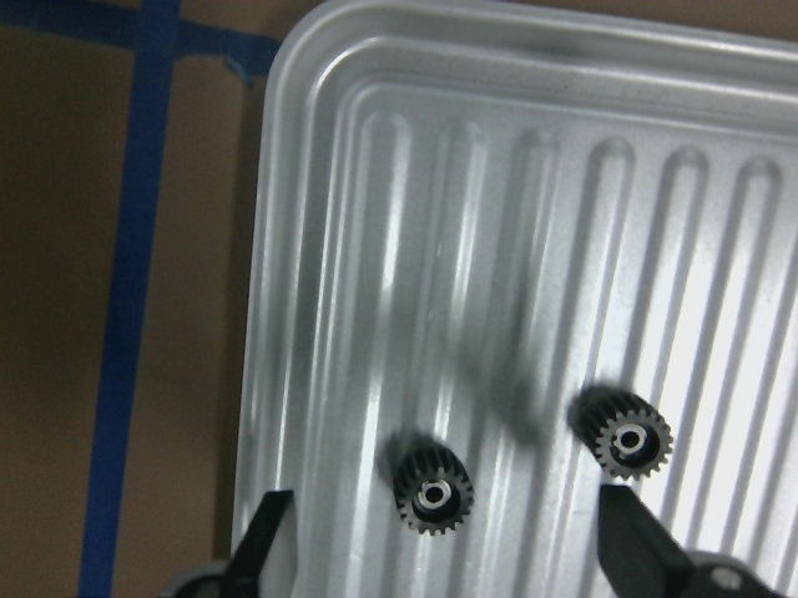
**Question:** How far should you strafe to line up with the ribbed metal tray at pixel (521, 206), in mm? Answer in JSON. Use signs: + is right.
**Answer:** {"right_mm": 20}

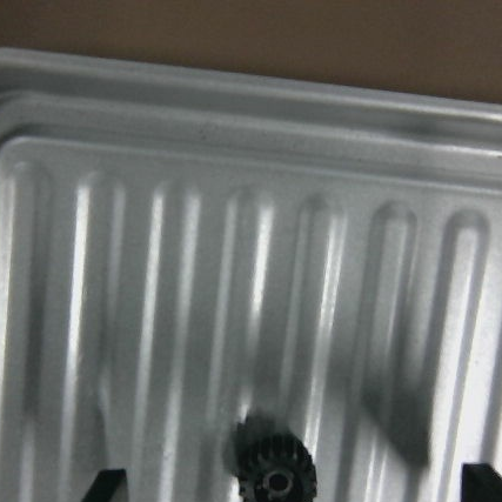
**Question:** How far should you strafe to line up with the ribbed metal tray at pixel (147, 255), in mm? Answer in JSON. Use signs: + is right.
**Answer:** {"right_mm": -41}

